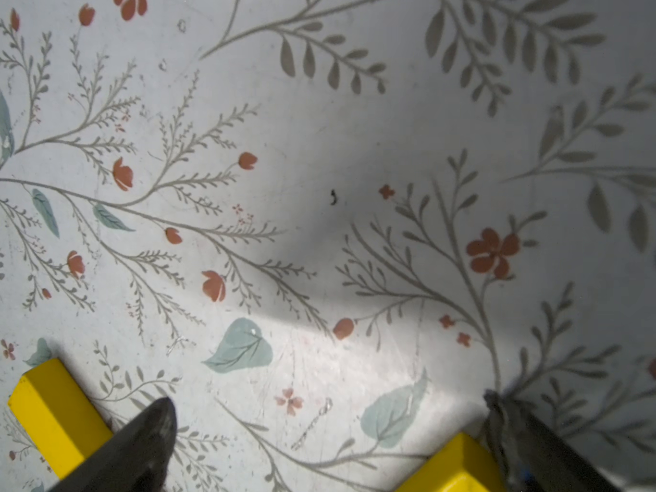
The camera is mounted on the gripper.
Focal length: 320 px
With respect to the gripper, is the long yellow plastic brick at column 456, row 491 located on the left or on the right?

I'm going with right.

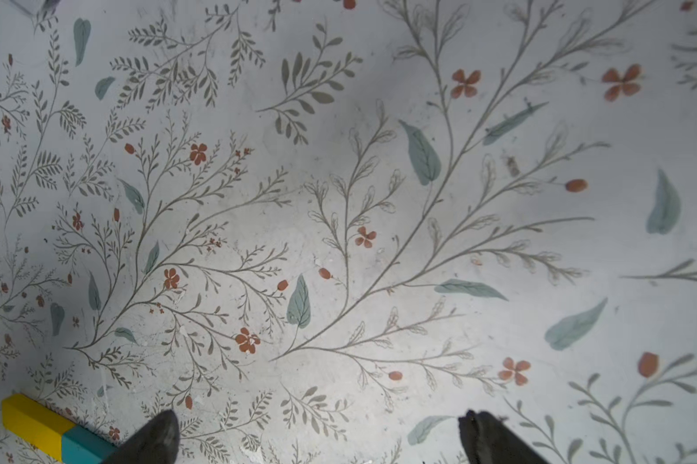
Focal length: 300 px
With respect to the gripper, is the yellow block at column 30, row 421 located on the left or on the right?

I'm going with left.

